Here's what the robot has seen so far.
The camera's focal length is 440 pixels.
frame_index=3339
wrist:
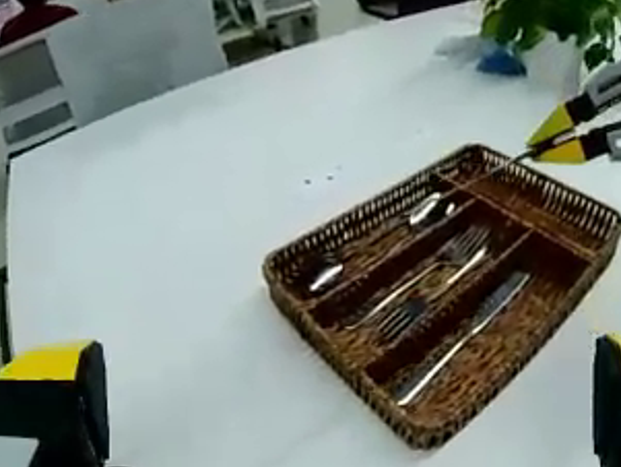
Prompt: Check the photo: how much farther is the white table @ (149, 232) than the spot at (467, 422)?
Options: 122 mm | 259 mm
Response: 259 mm

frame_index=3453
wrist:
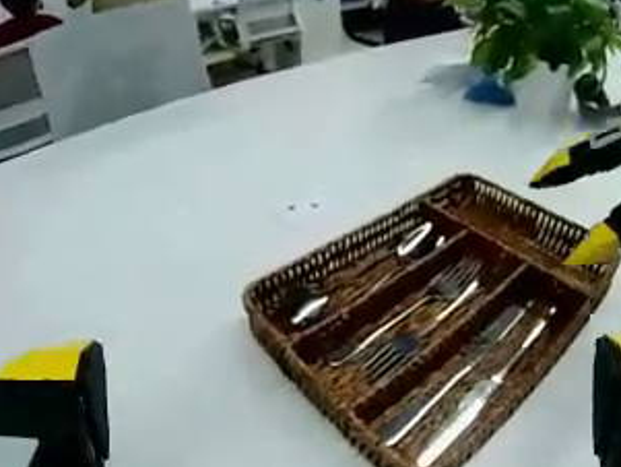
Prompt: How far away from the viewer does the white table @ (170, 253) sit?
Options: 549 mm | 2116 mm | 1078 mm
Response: 549 mm

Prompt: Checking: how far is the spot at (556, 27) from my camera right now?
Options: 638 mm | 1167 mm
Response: 638 mm

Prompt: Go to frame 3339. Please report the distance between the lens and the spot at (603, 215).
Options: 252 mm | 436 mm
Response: 436 mm

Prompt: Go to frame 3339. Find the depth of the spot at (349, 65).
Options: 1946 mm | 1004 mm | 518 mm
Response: 1004 mm

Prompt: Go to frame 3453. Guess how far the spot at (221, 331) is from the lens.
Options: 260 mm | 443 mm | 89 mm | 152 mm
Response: 443 mm

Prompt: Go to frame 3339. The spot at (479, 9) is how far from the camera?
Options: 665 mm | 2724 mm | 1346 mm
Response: 1346 mm

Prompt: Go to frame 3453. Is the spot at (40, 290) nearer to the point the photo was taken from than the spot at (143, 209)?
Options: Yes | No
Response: Yes

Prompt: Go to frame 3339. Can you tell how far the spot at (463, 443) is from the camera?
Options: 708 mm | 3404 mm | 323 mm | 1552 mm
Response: 323 mm

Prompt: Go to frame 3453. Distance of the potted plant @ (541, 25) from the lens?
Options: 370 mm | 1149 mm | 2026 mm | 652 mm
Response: 652 mm

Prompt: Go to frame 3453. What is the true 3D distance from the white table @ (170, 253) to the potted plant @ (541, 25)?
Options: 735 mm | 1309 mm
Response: 735 mm

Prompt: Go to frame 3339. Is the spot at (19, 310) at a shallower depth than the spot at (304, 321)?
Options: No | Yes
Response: No

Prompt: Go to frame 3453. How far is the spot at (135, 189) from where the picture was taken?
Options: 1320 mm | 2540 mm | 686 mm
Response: 686 mm

